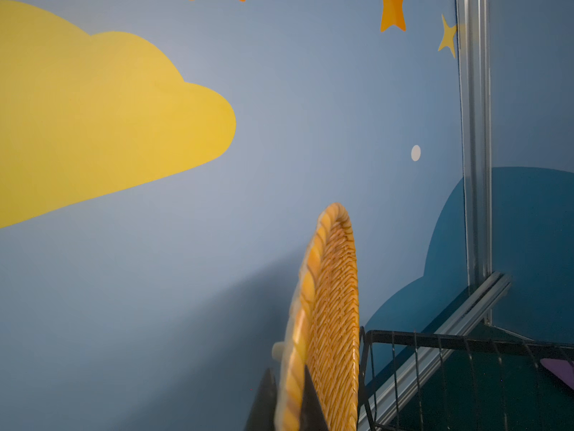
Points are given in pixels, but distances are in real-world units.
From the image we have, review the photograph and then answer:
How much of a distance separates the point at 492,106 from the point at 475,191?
0.485ft

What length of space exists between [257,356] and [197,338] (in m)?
0.082

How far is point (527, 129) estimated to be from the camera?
44.3cm

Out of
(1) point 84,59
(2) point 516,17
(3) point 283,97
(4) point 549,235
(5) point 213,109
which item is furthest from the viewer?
(4) point 549,235

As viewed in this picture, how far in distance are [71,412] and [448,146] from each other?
63.3 centimetres

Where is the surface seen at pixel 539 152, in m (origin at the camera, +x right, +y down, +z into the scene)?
(0.434, -0.099, 0.438)

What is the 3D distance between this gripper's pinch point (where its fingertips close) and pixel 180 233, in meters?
0.181

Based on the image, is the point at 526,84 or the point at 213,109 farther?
the point at 526,84

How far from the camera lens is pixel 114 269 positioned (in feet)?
0.677

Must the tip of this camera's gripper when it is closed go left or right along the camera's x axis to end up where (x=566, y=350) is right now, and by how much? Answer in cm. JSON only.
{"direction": "right", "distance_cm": 27.2}

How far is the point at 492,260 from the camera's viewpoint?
543mm

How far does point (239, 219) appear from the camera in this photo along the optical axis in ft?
0.866

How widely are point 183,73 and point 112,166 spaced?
9.9cm

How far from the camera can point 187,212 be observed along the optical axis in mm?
236

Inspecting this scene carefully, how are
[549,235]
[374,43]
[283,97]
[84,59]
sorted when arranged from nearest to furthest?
[84,59] < [283,97] < [374,43] < [549,235]

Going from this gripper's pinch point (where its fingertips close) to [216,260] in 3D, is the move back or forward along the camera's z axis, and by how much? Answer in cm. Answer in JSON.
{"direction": "forward", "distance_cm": 16.4}

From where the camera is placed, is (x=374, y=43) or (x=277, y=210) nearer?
(x=277, y=210)

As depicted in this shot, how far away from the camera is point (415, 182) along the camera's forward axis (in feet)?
1.417

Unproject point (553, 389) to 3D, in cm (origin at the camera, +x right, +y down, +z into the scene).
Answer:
(44.4, 26.9, 38.8)

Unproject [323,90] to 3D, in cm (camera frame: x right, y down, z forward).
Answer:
(4.3, -14.0, 31.0)

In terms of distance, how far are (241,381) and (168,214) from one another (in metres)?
0.204

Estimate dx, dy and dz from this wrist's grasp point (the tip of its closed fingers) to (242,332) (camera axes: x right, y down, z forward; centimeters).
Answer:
(-5.0, 7.1, 18.6)

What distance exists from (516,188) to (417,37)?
1.058ft

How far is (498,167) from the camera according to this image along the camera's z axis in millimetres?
489

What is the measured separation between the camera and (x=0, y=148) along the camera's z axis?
0.553 ft

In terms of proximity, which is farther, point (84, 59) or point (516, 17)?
point (516, 17)

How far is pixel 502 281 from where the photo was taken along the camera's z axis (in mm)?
528
